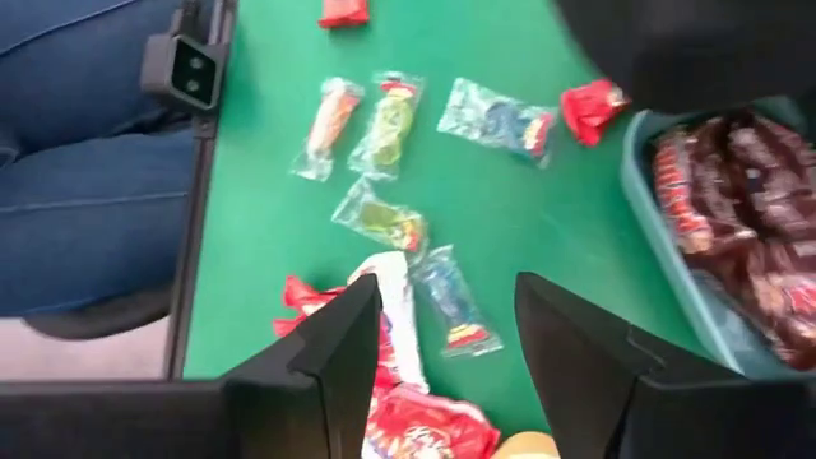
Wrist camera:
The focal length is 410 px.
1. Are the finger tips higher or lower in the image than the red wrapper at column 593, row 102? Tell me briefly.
In the image, the finger tips appear lower than the red wrapper at column 593, row 102.
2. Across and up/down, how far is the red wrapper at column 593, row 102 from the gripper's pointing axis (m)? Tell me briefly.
Move 0.100m to the right and 0.039m up.
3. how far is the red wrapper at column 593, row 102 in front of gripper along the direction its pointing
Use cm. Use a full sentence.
In the pointing direction, the distance still to close between the jaws and the red wrapper at column 593, row 102 is 15.9cm.
